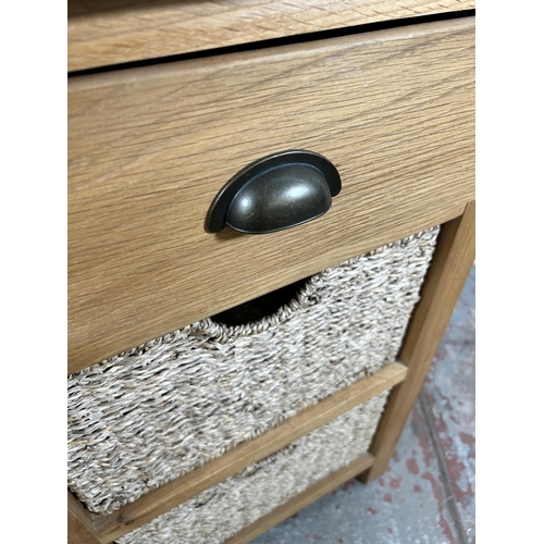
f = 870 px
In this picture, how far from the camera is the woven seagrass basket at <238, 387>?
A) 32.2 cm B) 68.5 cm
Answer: B
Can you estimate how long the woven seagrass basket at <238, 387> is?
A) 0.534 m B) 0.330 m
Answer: B
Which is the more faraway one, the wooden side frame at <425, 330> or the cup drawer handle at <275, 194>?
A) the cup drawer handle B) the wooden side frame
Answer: B
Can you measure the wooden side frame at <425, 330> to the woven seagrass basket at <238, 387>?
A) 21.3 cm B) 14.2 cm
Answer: A
